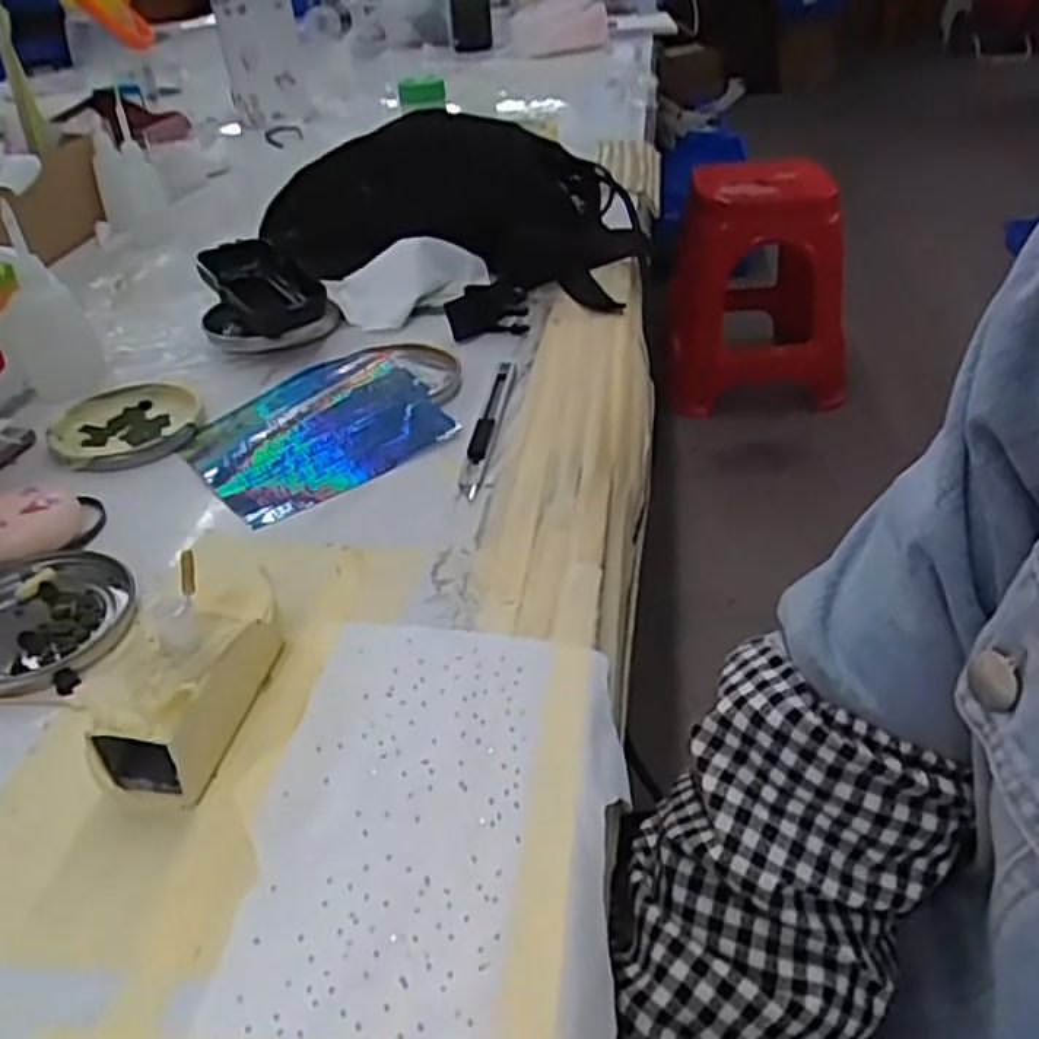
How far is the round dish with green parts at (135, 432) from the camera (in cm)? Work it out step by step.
Edge pixels: (50, 451), (202, 403)
Physical span ≈ 8.9 cm
Span in the image = √((202 − 50)² + (451 − 403)²) = 159 px
Focal length ≈ 890 px
Depth = focal length × physical span ÷ span in the image = 890 × 8.9 ÷ 159 = 49.8 cm
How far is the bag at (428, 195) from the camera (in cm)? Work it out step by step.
Edge pixels: (267, 205), (648, 247)
Physical span ≈ 29.9 cm
Span in the image = √((648 − 267)² + (247 − 205)²) = 383 px
Depth = focal length × physical span ÷ span in the image = 890 × 29.9 ÷ 383 = 69.5 cm
